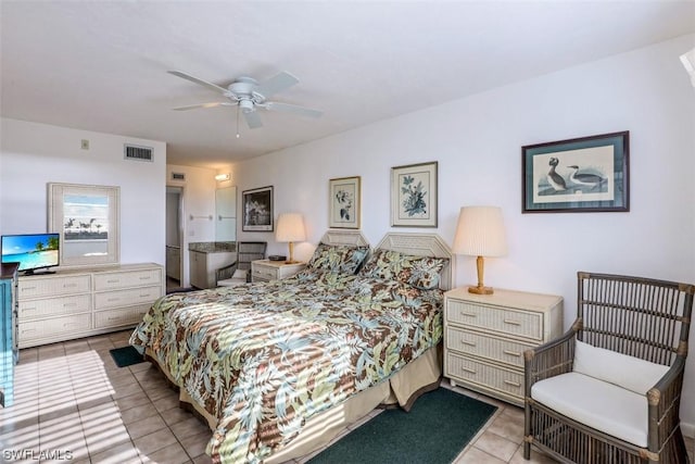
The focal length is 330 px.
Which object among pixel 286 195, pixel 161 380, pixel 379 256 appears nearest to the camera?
pixel 161 380

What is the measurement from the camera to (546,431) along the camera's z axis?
182 cm

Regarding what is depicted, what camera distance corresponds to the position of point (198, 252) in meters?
6.16

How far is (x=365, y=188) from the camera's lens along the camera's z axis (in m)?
3.96

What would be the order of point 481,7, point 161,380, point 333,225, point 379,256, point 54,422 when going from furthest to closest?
1. point 333,225
2. point 379,256
3. point 161,380
4. point 54,422
5. point 481,7

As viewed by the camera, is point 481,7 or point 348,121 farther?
point 348,121

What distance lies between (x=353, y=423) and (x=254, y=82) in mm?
2567

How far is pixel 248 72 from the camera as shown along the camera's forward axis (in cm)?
249

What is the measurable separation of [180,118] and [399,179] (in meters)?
2.48

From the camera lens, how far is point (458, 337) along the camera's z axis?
2.62 m

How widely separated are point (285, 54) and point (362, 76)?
2.14 ft

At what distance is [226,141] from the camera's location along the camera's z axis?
4648 millimetres

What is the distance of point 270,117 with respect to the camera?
11.9 feet

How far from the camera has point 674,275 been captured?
2.13m

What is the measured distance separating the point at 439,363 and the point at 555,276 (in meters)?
1.17

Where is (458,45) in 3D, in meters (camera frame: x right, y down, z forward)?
(0.73, -1.22, 2.17)

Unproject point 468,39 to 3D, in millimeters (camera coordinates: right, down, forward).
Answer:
(766, -1217, 2100)

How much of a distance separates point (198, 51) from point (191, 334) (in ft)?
6.15

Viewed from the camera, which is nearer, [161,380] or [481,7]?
[481,7]

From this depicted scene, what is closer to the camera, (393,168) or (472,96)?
(472,96)

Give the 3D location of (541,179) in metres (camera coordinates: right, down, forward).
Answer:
(1.54, -0.41, 2.64)

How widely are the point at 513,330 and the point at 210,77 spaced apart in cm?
296

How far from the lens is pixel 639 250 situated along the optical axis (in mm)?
2248
